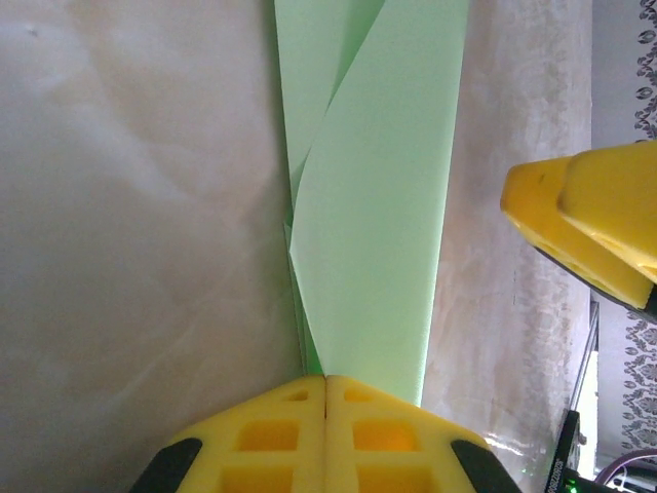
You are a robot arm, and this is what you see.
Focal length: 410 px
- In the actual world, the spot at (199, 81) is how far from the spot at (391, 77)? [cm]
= 4.7
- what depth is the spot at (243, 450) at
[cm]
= 6.8
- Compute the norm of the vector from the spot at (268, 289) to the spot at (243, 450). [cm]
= 3.3
